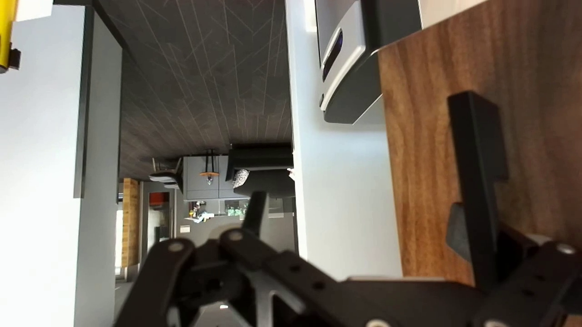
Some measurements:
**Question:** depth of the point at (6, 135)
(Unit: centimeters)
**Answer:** Approximately 178.6cm.

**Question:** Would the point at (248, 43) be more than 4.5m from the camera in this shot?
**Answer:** No.

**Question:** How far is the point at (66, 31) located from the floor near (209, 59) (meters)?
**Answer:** Approximately 1.114m.

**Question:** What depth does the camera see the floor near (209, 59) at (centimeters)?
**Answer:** Approximately 288.1cm.

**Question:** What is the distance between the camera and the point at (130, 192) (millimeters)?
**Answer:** Approximately 7379mm.

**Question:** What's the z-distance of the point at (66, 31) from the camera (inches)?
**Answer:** Approximately 76.8in.

